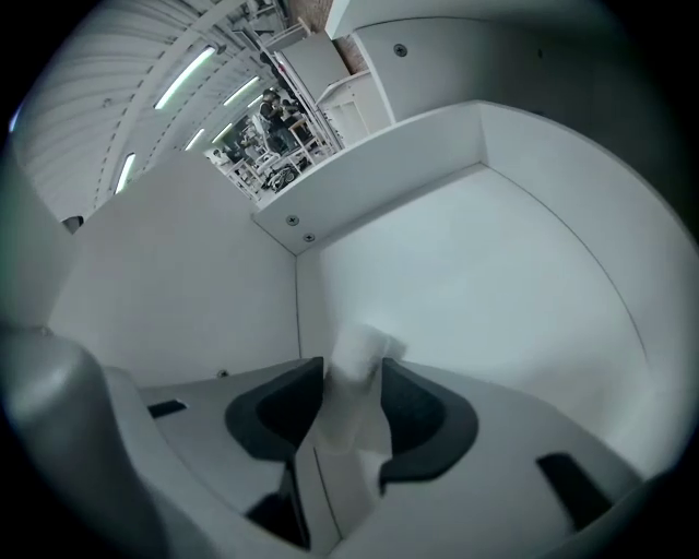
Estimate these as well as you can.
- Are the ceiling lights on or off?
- On
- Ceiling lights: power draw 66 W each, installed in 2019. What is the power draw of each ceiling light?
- Each ceiling light draws 66 W.
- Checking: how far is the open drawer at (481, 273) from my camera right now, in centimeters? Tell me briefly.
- The open drawer at (481, 273) sits about 10.2 centimetres away.
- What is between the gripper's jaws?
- A blurry, whitish cylindrical object
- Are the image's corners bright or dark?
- The corners are dark, as in a fisheye view.
